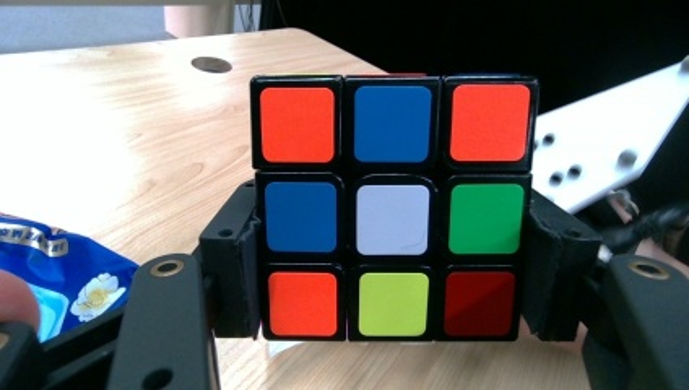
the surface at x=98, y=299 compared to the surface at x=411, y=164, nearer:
the surface at x=411, y=164
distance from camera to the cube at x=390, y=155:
0.078 m
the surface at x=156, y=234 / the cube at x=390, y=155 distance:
0.207 m
